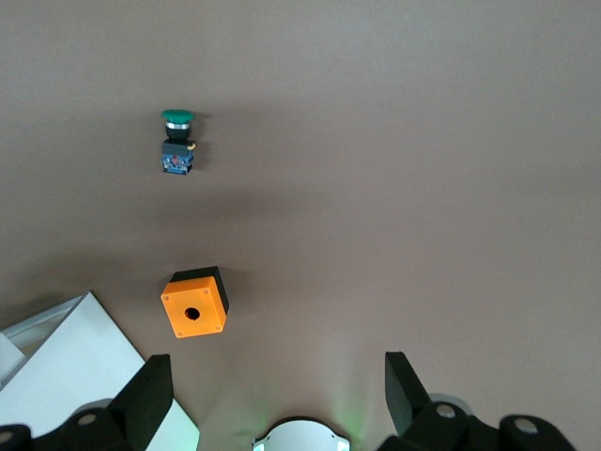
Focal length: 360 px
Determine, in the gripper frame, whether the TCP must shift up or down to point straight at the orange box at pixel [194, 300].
down
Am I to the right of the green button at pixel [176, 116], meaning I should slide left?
yes
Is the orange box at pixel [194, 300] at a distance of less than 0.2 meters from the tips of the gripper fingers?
no
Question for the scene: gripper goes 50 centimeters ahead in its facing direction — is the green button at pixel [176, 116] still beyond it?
no
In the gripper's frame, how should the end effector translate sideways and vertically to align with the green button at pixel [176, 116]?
0.143 meters left; 0.162 meters up
